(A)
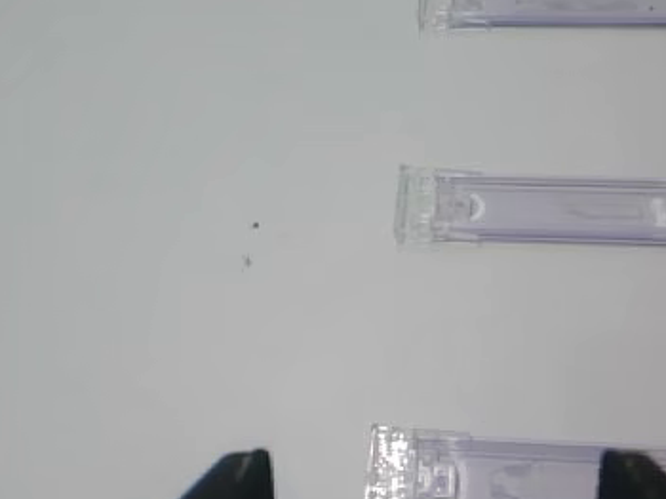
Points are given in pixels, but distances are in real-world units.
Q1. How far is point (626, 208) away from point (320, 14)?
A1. 0.196m

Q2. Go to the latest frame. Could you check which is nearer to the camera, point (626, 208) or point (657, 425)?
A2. point (657, 425)

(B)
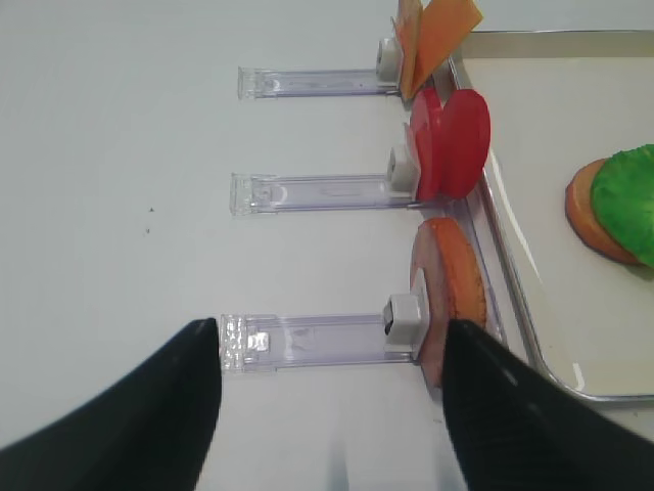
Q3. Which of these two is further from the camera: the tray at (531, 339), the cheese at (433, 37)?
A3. the cheese

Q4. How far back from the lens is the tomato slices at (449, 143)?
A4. 0.350m

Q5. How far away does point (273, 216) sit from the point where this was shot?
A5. 0.393m

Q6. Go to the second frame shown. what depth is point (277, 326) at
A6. 0.338m

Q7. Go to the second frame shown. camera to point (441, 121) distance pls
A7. 0.348m

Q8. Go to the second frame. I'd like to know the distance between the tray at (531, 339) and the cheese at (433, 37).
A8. 0.265m

